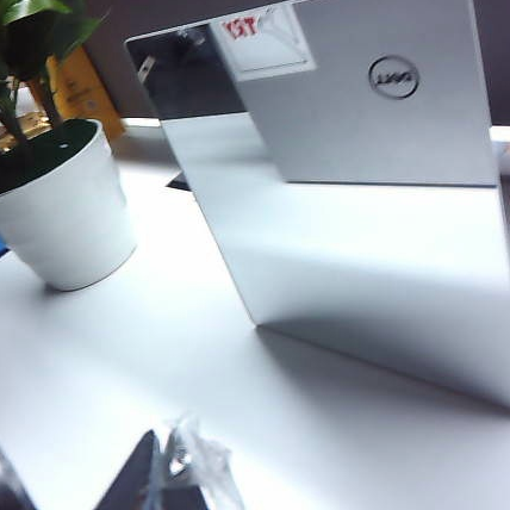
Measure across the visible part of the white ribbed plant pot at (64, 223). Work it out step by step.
True size ≈ 12.5 cm
Edges: (6, 242), (120, 188)
Apparent size = √((120 - 6)² + (242 - 188)²) = 126 px
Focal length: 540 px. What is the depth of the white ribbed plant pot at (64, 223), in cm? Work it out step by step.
Distance = focal length · true size / apparent size = 540 · 12.5 / 126 = 53.6 cm
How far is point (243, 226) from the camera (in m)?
0.341
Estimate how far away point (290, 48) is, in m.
0.234
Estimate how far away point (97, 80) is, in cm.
94.2
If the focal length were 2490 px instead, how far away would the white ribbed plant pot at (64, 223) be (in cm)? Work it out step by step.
Distance = focal length · true size / apparent size = 2490 · 12.5 / 126 = 247.0 cm
